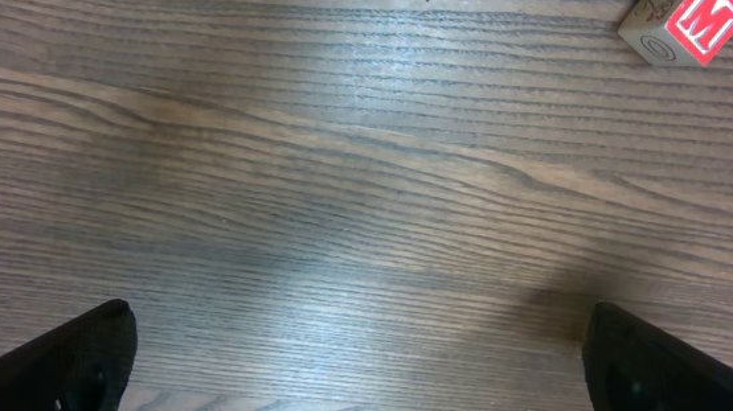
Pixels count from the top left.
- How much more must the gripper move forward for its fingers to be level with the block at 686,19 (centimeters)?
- 12.8 cm or so.
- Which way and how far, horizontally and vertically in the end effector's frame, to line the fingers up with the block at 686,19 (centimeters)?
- The alignment correction needed for the block at 686,19 in the tool frame is 14.7 cm to the right and 5.1 cm up.
